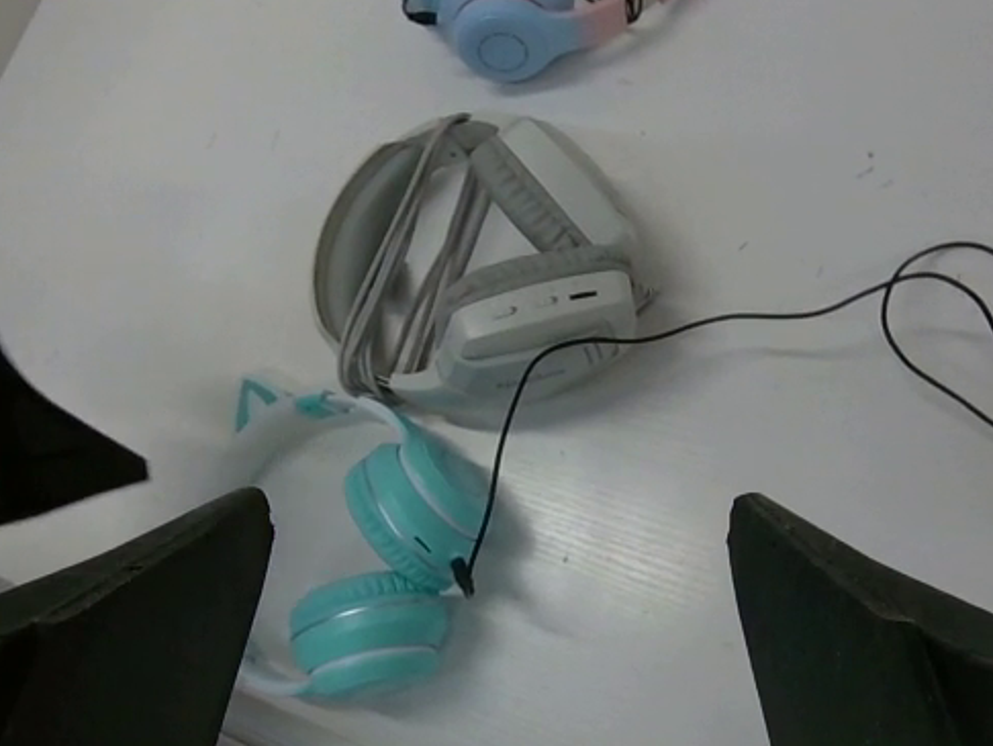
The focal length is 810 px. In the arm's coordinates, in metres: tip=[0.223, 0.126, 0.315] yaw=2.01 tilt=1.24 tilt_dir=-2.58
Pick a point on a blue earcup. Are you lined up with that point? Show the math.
Blue earcup: at (501, 11)
Spot straight below the gripper: (717, 626)
Gap right in the image ≈ -0.093 m
Gap up in the image ≈ 0.365 m
Image right, in the arm's axes = (cos(yaw), sin(yaw)) = (cos(2.01), sin(2.01)) = (-0.425, 0.905)
Image up, in the arm's axes = (-sin(yaw), cos(yaw)) = (-0.905, -0.425)
Move = gap right × image right + gap up × image up = -0.093 × (-0.425, 0.905) + 0.365 × (-0.905, -0.425) = (-0.291, -0.239) m
Goal = tip + move = (0.223, 0.126) + (-0.291, -0.239) = (-0.068, -0.113) m
Length of the move = √((-0.291)² + (-0.239)²) = 0.377 m
Lined up (within 0.02 m)? 0.377 ≥ 0.02, so no
